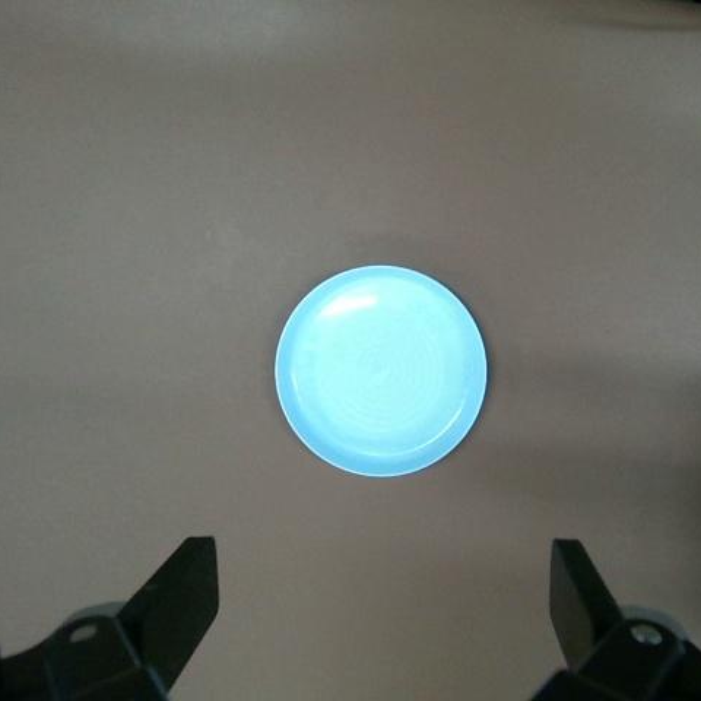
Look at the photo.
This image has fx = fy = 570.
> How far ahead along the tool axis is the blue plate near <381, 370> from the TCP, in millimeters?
Something like 349 mm.
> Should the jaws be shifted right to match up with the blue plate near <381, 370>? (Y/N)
N
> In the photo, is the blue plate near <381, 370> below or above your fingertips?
In the photo, the blue plate near <381, 370> is above the fingertips.
